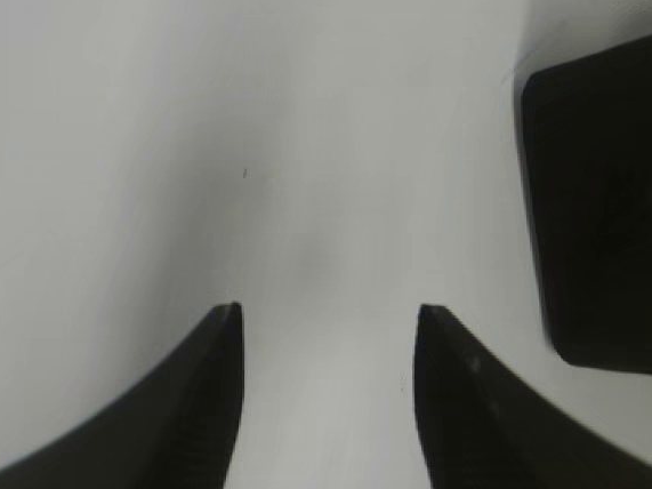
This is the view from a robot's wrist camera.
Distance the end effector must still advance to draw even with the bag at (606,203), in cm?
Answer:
About 12.1 cm along the axis.
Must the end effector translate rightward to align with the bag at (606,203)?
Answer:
yes
